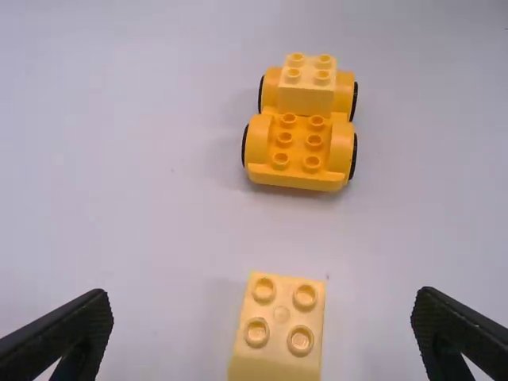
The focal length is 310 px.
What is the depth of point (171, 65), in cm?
26.0
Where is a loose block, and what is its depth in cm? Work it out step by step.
Pixel: (278, 367)
Endpoints: (239, 326), (322, 330)
Size in the image = √((322 - 239)² + (330 - 326)²) = 83 px
Actual size ≈ 3.1 cm
Depth = focal length · actual size / size in the image = 310 · 3.1 / 83 = 11.6 cm
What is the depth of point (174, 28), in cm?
29.8
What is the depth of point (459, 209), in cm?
16.7
